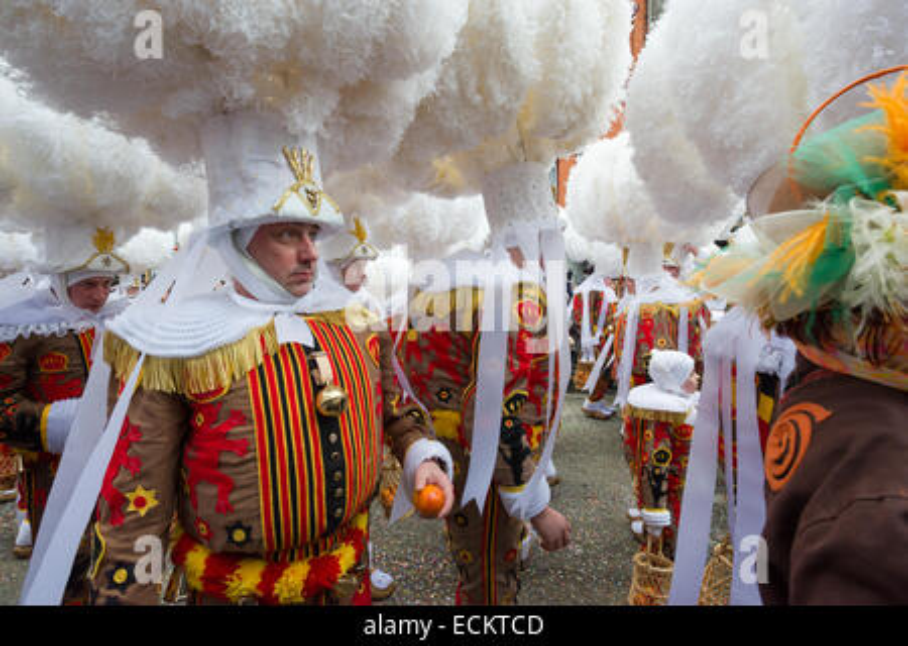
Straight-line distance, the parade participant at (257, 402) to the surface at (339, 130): 0.8m.
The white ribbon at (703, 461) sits 1.5m from the camera.
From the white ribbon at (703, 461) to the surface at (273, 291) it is 1.1m.
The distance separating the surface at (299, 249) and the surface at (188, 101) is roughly 0.4m.
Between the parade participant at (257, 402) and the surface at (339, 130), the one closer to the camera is the parade participant at (257, 402).
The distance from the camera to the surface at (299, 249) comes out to 1.5m.
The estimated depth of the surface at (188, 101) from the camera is 1.4m.
